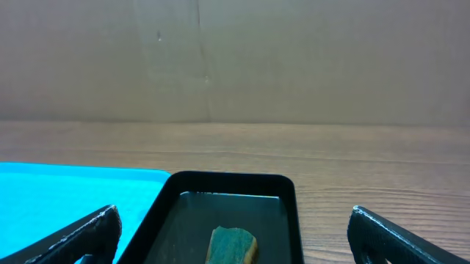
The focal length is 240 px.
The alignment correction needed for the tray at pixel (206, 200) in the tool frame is 1.7 inches left and 7.1 inches down.
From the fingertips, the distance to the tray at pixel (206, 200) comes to 11.3 inches.
